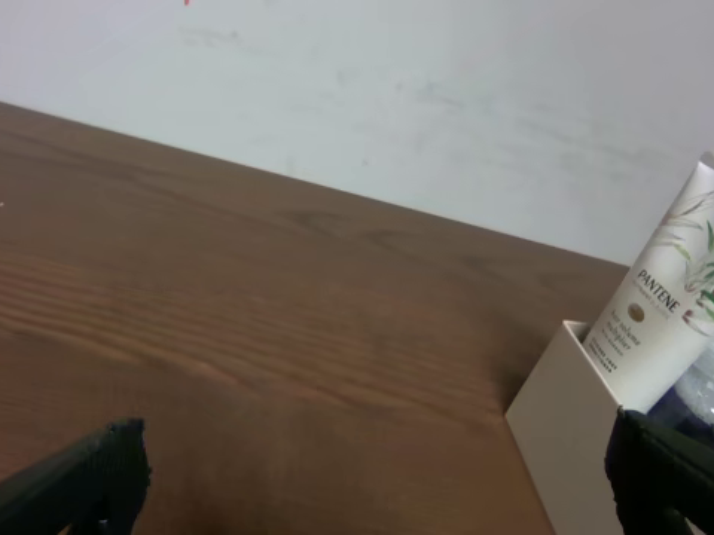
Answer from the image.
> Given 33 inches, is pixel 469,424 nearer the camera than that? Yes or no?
yes
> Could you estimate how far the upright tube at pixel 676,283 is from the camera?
9.3 inches
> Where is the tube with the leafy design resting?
In the white box
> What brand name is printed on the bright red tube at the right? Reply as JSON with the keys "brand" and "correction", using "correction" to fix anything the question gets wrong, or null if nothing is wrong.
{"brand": "Pantene", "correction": "The tube is white, not bright red."}
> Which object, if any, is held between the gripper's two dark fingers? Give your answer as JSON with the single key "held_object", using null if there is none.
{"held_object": null}
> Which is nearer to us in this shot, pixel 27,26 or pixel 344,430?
pixel 344,430
